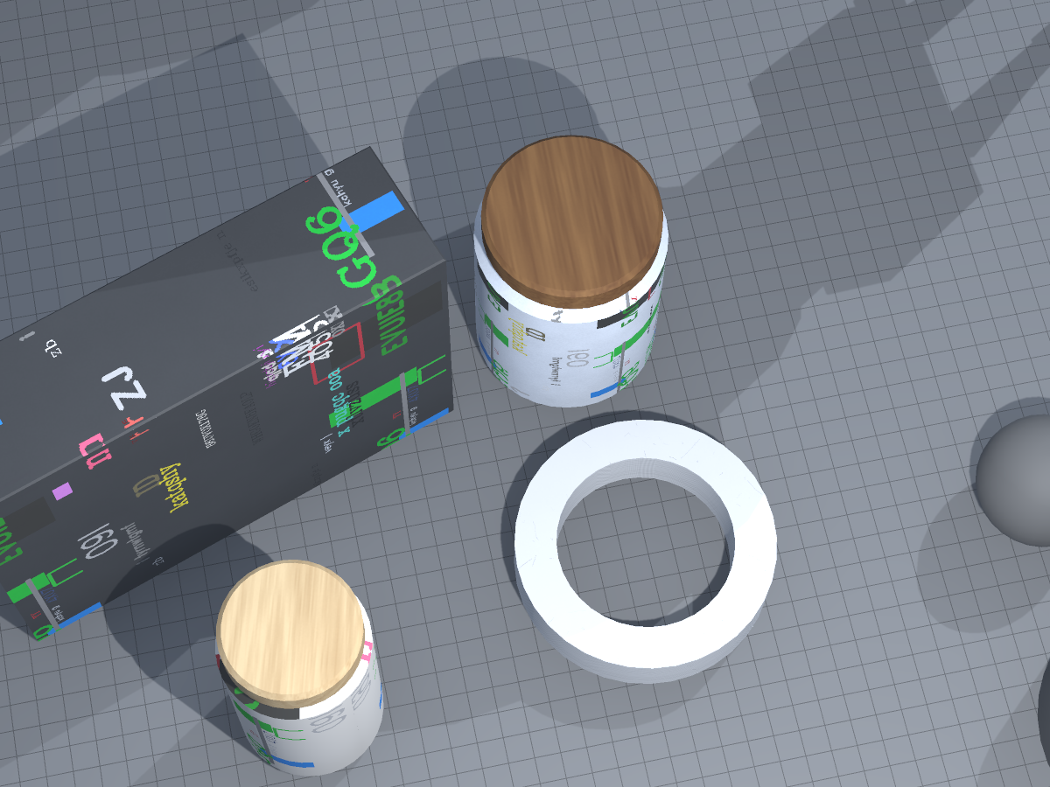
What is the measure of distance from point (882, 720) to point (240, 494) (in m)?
0.288

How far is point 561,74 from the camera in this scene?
3.594 ft

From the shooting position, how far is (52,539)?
903 millimetres

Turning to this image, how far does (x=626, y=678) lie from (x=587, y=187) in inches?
8.18

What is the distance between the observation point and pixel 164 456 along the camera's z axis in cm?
89.6

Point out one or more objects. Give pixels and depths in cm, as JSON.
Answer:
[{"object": "jar", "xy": [300, 666], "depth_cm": 86.1}]

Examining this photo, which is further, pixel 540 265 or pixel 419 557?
pixel 419 557

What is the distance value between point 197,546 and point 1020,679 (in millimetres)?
357

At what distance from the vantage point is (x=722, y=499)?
988 millimetres

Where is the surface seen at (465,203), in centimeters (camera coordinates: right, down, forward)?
(-2.7, -8.8, 106.8)

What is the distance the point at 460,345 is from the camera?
3.414ft

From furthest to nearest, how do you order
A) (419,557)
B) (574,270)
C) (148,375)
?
1. (419,557)
2. (574,270)
3. (148,375)

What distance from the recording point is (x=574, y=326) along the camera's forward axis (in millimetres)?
943

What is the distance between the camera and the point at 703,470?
3.257 feet

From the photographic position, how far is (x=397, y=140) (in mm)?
1081

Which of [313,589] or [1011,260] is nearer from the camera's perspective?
[313,589]

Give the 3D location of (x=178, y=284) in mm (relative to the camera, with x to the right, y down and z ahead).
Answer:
(-133, -42, 881)

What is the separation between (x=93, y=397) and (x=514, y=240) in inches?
7.19
